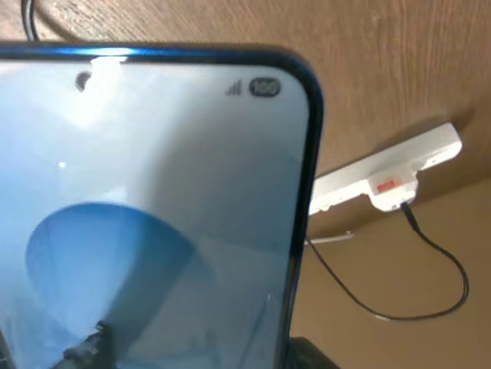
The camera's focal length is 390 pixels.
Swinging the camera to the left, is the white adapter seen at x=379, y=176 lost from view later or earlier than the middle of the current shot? Earlier.
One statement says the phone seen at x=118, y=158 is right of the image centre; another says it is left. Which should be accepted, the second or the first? The second.
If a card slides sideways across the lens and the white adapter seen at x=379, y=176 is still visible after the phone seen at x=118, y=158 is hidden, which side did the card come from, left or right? Left.
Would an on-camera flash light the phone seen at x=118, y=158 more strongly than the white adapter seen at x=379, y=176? Yes.
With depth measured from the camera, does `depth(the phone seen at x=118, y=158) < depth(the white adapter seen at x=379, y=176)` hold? Yes.
